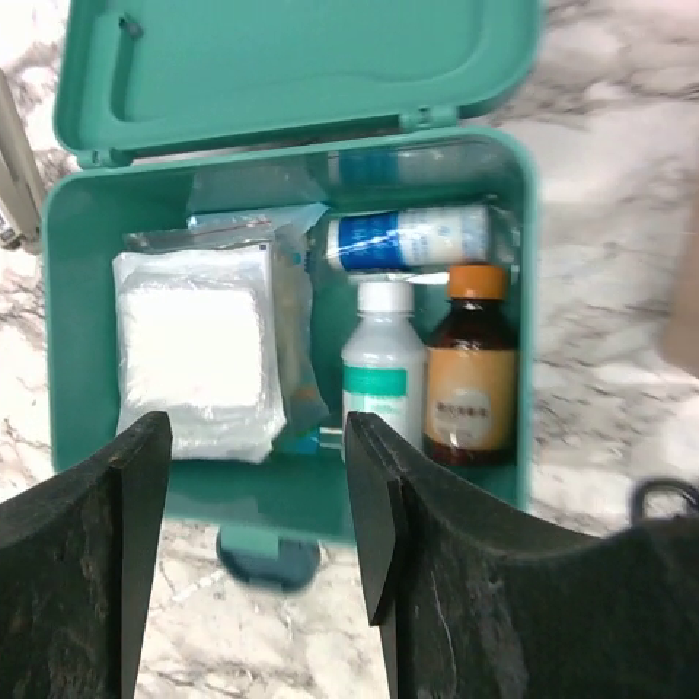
The white bottle at [386, 353] — how far ahead of the fingertips along the approach axis? [inches] Number only.

4.1

To center the gripper on the white bottle at [386, 353], go left or right?

right

